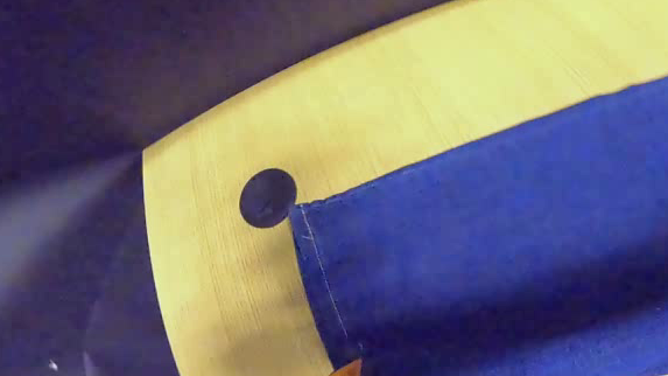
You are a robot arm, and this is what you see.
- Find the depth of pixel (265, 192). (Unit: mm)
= 325
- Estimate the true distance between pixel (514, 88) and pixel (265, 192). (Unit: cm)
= 24.2
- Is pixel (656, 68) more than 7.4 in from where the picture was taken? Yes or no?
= Yes.
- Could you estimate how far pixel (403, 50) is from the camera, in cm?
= 34.0
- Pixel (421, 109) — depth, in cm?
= 30.7
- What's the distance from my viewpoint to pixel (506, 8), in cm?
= 32.3
